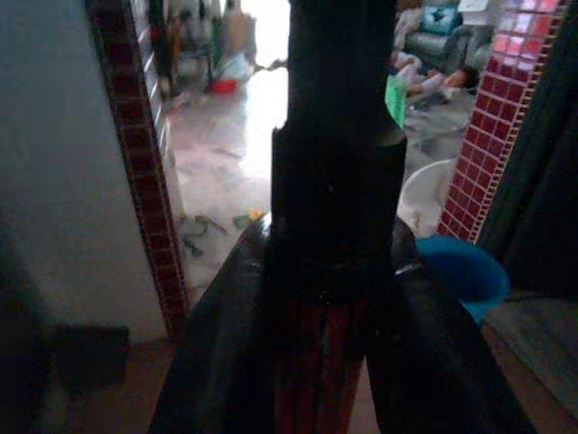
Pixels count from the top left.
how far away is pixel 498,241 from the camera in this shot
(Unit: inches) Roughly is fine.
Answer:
45 in
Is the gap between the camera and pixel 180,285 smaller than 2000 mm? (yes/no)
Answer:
yes
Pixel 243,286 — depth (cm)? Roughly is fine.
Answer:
7 cm
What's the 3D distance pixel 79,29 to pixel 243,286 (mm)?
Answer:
704 mm
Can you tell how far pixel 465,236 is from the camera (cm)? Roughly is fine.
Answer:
117 cm
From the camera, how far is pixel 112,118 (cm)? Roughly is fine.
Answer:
68 cm
